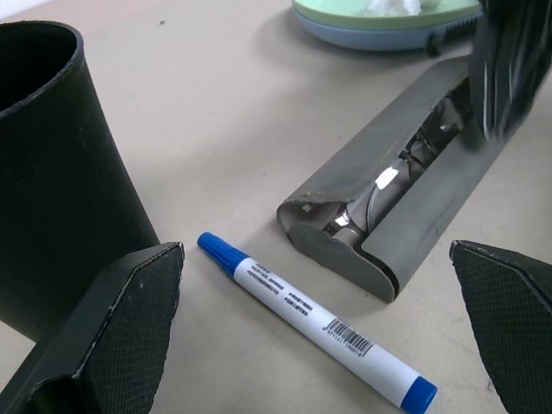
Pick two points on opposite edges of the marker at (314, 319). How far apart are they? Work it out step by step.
True size ≈ 1.3 cm
Opposite edges: (304, 335), (323, 308)
Size in pixels = √((323 − 304)² + (335 − 308)²) = 33 px
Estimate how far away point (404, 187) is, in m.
0.190
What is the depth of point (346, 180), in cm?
18.6
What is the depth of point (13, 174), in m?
0.093
